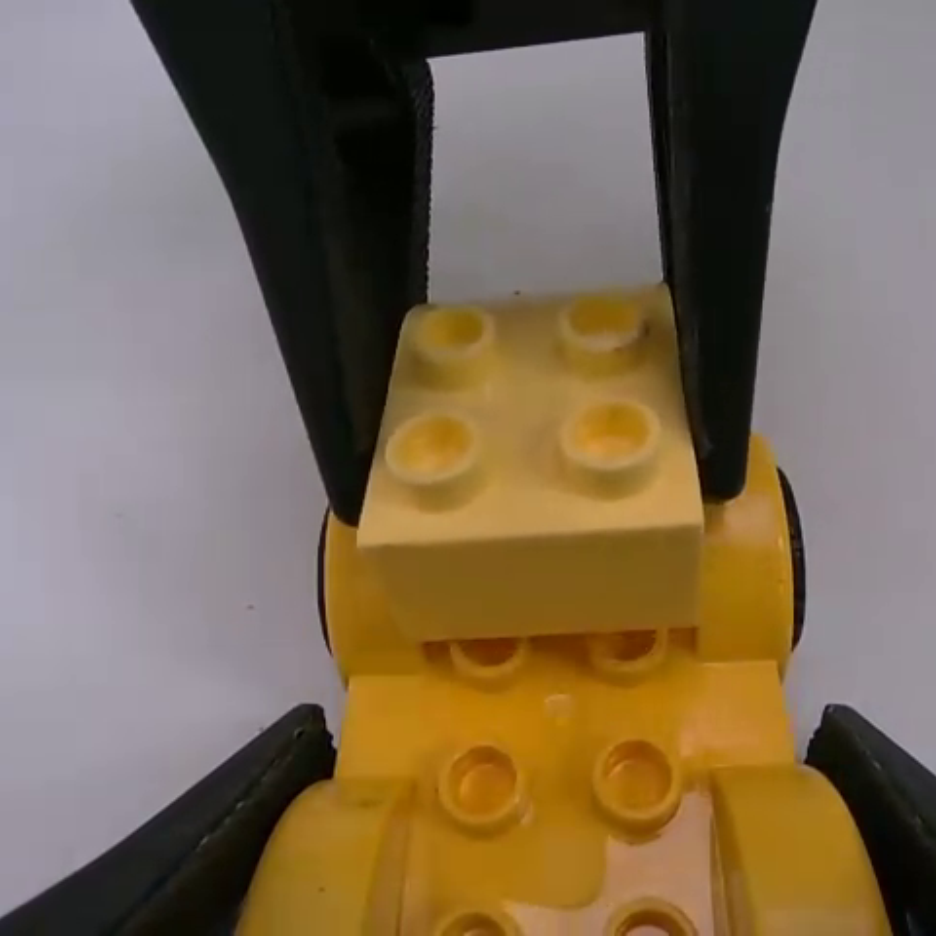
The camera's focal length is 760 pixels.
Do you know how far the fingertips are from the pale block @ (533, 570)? Around 3.1 cm.
